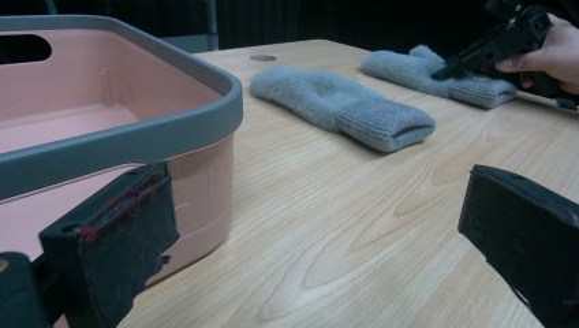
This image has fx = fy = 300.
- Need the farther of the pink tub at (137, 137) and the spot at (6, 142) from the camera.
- The spot at (6, 142)
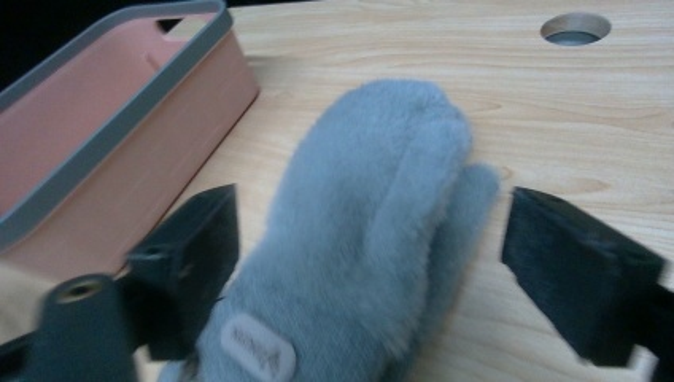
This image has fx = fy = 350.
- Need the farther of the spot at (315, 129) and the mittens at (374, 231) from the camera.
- The spot at (315, 129)
